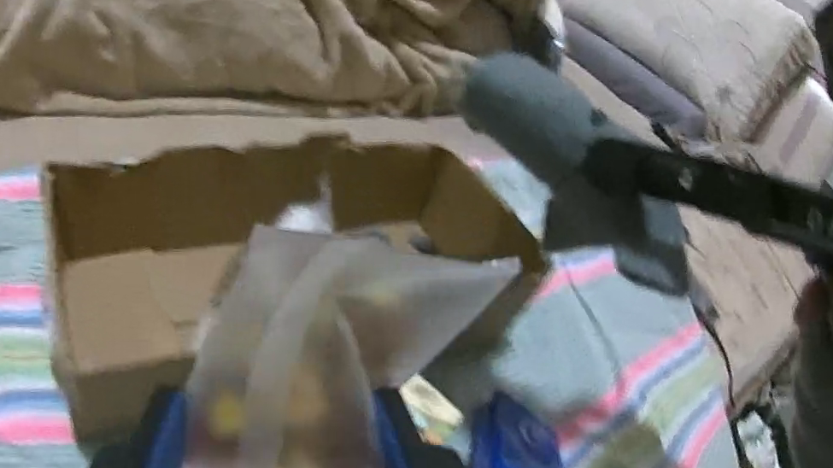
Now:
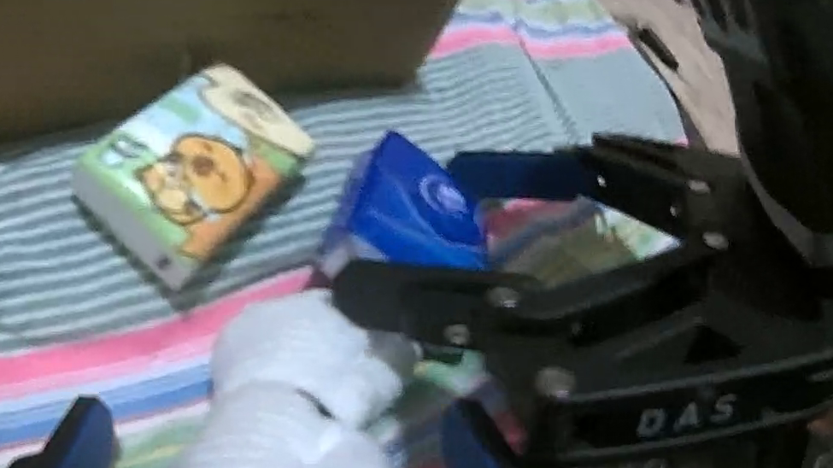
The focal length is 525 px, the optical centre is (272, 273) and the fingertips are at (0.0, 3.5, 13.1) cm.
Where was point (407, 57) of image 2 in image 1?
[500, 321]
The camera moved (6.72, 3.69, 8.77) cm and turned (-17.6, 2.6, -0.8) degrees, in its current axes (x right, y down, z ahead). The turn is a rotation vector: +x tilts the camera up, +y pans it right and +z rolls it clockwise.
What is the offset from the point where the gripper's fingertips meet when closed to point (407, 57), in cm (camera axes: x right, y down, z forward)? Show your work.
In image 1: (500, 321)
Lens distortion: too large to triangulate
Depth by eye ~ 20.3 cm
Right of the camera ~ 5.7 cm
Down from the camera ~ -9.1 cm
From the fingertips = (right, down, depth) - fingertips = (5.7, -9.1, 20.3) - (0.0, 3.5, 13.1) = (5.7, -12.6, 7.2) cm
Between the fingers? no
